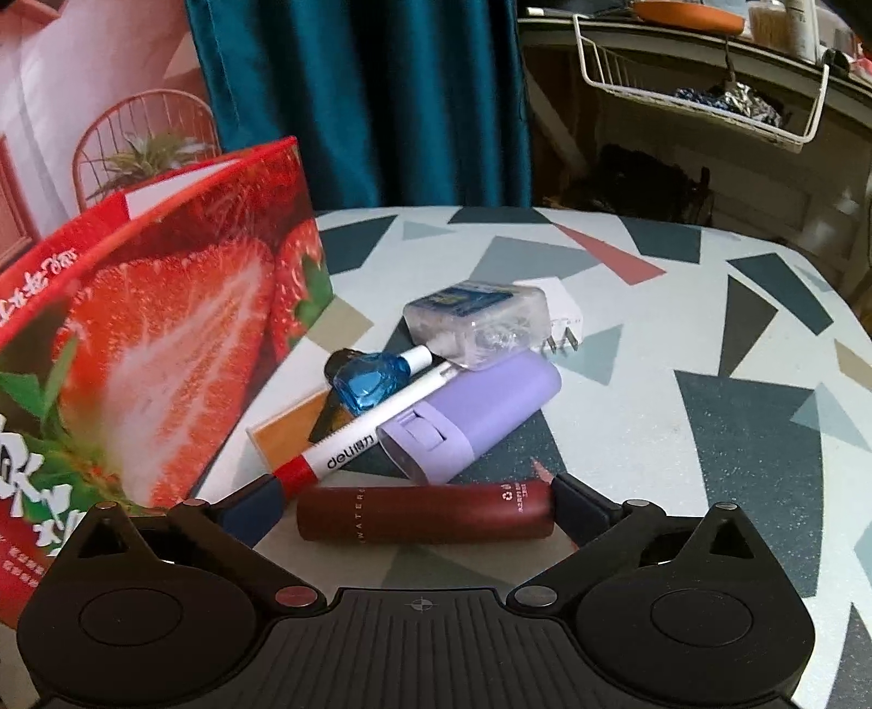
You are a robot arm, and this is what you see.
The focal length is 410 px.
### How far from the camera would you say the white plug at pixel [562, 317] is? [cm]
23.5cm

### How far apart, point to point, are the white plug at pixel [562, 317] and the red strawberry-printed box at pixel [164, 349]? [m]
0.221m

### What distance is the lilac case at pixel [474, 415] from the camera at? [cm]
18.6cm

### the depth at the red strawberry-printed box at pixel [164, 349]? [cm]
16.9cm

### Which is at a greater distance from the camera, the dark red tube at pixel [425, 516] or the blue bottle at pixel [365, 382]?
the blue bottle

